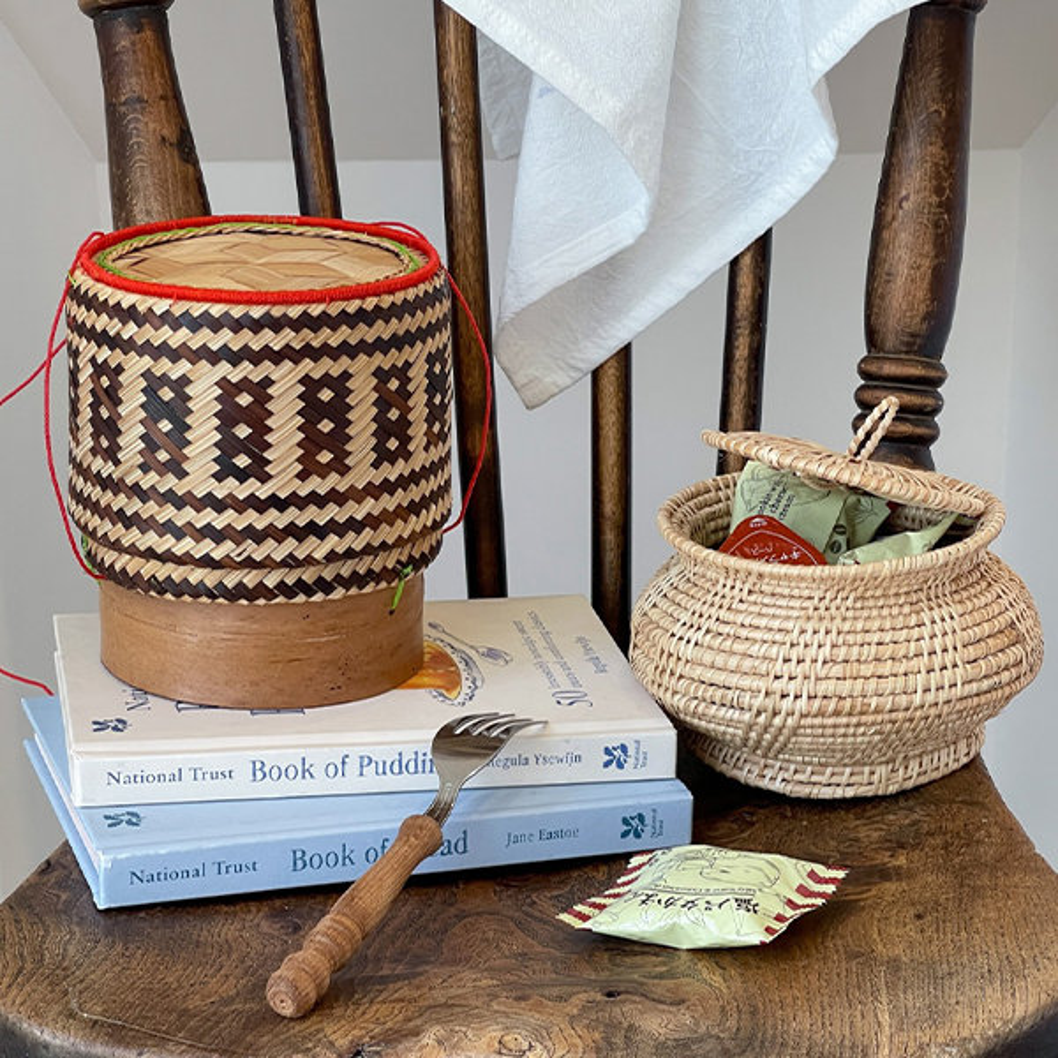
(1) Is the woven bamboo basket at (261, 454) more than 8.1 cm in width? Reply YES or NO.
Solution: YES
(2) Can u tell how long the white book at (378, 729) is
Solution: 19.3 cm
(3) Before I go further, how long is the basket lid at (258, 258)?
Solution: 11.9 cm
